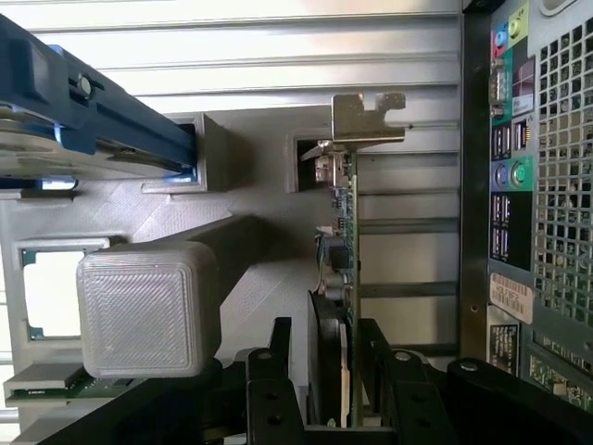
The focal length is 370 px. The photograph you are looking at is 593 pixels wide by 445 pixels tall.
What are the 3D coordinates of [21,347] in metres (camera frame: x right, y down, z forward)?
(-0.169, 0.074, 0.223)

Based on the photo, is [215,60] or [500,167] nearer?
[500,167]

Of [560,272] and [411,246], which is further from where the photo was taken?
[411,246]

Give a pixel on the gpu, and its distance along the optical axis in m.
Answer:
[350, 232], 0.139 m

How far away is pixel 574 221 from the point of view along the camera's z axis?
0.458 feet

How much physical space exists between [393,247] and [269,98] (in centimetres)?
11.8

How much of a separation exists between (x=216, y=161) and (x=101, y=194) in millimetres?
81

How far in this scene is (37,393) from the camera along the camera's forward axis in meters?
0.201

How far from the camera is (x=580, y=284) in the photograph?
0.137 m

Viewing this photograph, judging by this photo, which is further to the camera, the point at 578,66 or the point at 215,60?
the point at 215,60

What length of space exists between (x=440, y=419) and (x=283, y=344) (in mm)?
56

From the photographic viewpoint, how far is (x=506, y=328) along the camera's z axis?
20.7cm

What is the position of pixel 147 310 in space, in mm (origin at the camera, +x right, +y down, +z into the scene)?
(-31, 18, 77)

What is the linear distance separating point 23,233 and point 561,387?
0.307 m

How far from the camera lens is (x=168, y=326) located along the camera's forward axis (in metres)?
0.077

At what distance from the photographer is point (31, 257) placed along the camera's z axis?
20.8 cm

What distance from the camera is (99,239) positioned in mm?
209

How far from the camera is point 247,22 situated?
21.5 centimetres
